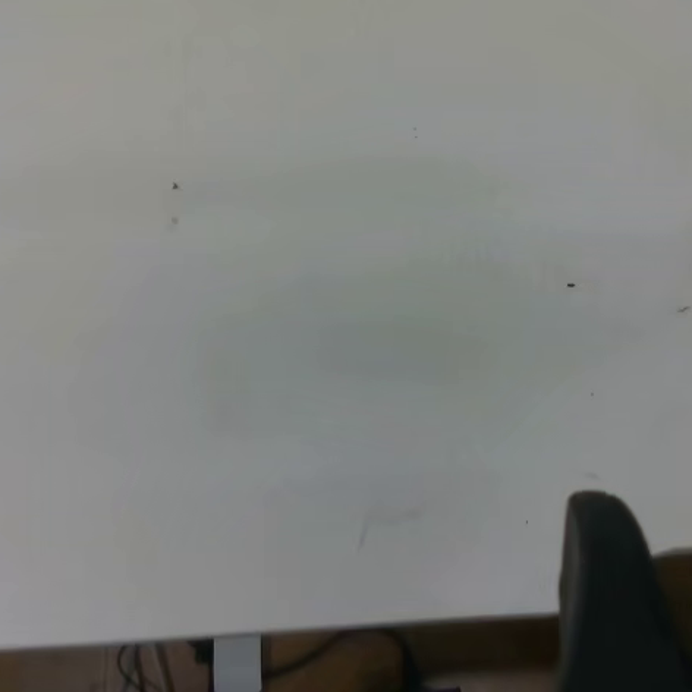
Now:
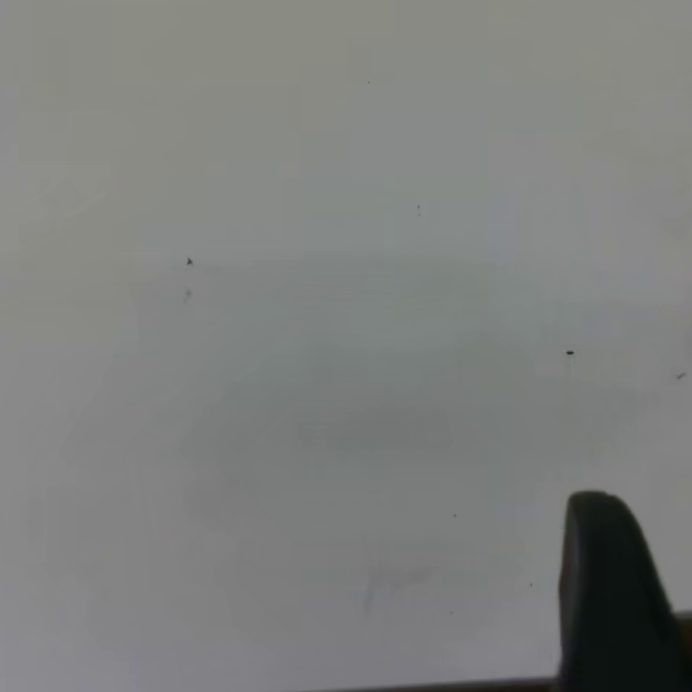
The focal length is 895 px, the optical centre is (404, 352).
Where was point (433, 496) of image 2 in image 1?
[429, 428]
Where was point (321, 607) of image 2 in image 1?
[315, 538]
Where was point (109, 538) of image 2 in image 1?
[99, 467]
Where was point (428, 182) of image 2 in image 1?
[429, 97]
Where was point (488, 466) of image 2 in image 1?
[486, 399]
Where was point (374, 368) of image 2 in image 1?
[370, 296]
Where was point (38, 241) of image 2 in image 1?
[19, 155]
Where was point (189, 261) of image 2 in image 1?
[177, 183]
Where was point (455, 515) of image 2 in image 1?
[451, 448]
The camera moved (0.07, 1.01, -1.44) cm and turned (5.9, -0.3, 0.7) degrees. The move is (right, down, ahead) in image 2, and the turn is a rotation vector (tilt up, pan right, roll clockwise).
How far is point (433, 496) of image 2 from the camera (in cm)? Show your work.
In image 1: (429, 428)
Lens distortion: small
With the camera's turn undone = (429, 428) rotated by (-5.9, 0.3, -0.7) degrees = (436, 522)
Disparity in y = 522 - 496 = 26 px
Pixels from centre = 522 - 352 = 170 px
Depth = (focal length * move down - pixels from centre * move ahead) / disparity = (895 * 1.01 - 170 * (-1.44)) / 26 = (903.95 - (-244.8)) / 26 = 1148.75 / 26 = 44.2 cm
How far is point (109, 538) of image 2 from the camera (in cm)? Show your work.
In image 1: (99, 467)
Lens distortion: small
With the camera's turn undone = (99, 467) rotated by (-5.9, 0.3, -0.7) degrees = (100, 566)
Disparity in y = 566 - 538 = 28 px
Pixels from centre = 566 - 352 = 214 px
Depth = (focal length * move down - pixels from centre * move ahead) / disparity = (895 * 1.01 - 214 * (-1.44)) / 28 = (903.95 - (-308.16)) / 28 = 1212.11 / 28 = 43.3 cm
